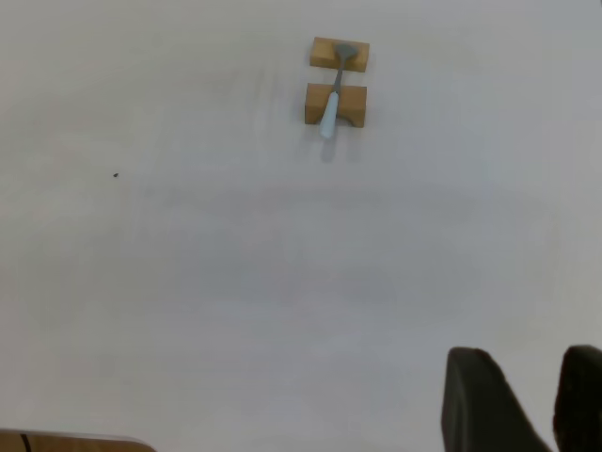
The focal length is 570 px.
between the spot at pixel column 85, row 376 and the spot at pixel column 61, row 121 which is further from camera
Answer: The spot at pixel column 61, row 121.
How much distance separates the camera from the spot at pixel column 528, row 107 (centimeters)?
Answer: 58.9 centimetres.
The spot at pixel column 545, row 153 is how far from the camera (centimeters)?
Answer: 56.1 centimetres.
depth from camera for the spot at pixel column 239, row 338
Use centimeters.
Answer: 47.6 centimetres.
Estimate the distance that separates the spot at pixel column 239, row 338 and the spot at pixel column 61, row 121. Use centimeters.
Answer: 30.0 centimetres.
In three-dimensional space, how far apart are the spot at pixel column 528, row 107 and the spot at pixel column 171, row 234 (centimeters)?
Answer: 37.9 centimetres.
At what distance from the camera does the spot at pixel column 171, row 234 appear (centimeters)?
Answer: 52.4 centimetres.
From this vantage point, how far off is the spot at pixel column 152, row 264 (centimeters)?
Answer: 51.0 centimetres.
